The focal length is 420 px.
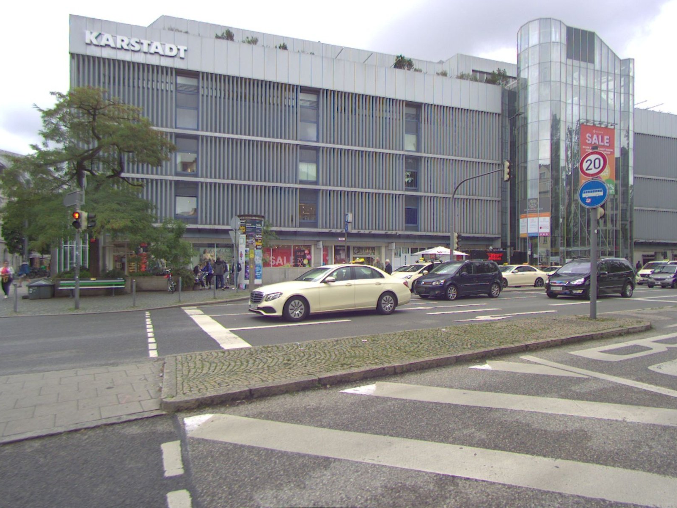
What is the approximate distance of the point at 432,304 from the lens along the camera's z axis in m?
14.5

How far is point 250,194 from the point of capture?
126ft

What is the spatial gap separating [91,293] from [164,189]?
1954 cm

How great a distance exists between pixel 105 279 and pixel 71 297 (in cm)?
219

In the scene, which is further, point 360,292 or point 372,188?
point 372,188

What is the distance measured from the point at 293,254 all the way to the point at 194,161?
12.8 metres

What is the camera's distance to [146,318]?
10.8 m

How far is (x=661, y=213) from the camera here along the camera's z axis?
187ft

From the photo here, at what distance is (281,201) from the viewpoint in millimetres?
39390

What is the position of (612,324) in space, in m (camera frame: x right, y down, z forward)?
(5.48, 1.36, 8.64)

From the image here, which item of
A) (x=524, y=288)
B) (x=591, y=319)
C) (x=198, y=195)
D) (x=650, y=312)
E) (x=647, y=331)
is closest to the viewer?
(x=647, y=331)

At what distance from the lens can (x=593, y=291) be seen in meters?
18.0

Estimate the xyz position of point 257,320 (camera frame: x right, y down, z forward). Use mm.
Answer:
(-2048, 1605, 10336)

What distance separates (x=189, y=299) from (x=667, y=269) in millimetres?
30544

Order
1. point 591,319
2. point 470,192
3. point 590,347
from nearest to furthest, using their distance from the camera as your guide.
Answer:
1. point 590,347
2. point 591,319
3. point 470,192

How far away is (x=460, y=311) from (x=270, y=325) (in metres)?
5.80

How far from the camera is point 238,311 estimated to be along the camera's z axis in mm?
12527

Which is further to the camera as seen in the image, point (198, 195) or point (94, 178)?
point (198, 195)

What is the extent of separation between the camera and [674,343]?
7.48 m

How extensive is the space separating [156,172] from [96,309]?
25232 mm

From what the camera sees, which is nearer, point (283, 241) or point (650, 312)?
point (650, 312)

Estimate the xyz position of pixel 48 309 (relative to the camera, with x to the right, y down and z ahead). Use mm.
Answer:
(-9134, 1680, 12673)

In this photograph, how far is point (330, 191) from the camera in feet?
135
